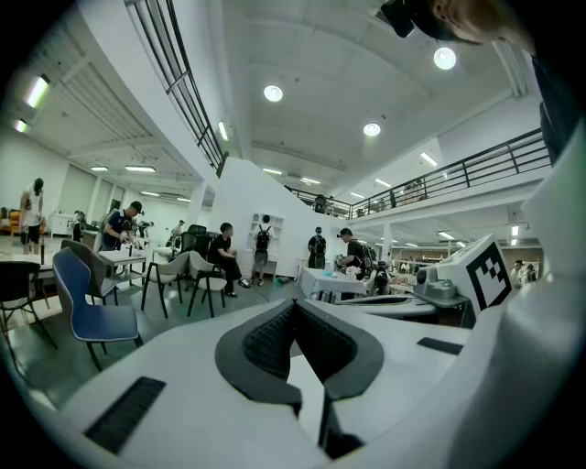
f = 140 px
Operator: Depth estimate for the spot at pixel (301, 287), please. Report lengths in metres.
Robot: 2.16 meters
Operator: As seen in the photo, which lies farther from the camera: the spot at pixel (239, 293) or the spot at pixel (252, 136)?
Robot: The spot at pixel (252, 136)
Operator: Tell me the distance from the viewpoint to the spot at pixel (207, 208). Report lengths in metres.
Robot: 6.07 meters
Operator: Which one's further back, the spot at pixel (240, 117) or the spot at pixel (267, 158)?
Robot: The spot at pixel (267, 158)
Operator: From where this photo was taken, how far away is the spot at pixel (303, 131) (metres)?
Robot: 5.43 meters
